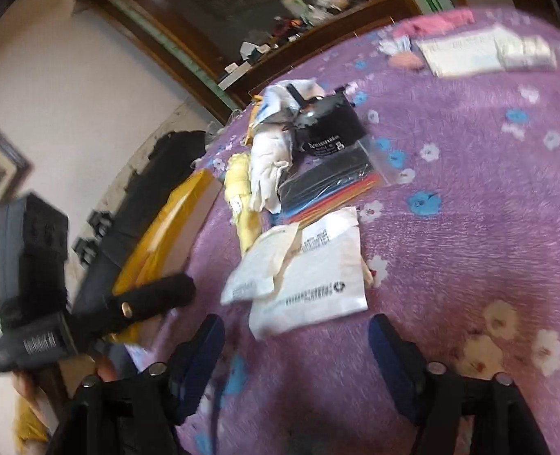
Question: Does the spot at pixel <232, 185> lie farther from the camera than the spot at pixel <121, 202>? (yes/no)
Answer: No

Question: Does the spot at pixel <226, 91> lie farther from the camera than the spot at pixel <155, 397>? (yes/no)
Answer: Yes

Question: Does the spot at pixel <346, 174> lie farther from the camera than the spot at pixel <389, 448>? (yes/no)
Answer: Yes

Question: Depth of the spot at pixel <218, 381> from the viewer?
Answer: Along the camera's viewing axis, the spot at pixel <218, 381> is 17.8 centimetres out.

Question: distance from the spot at pixel <232, 185> to the spot at pixel <226, 91>?
Answer: The vector from the spot at pixel <232, 185> to the spot at pixel <226, 91> has a length of 153.2 centimetres.

Question: I want to know how far the spot at pixel <389, 448> is from the spot at pixel <121, 202>.
Answer: The actual distance between the spot at pixel <389, 448> and the spot at pixel <121, 202> is close to 172.1 centimetres.

Question: Distance, the spot at pixel <155, 397> to the spot at pixel <218, 381>?
Answer: The straight-line distance between the spot at pixel <155, 397> and the spot at pixel <218, 381> is 14.2 centimetres.

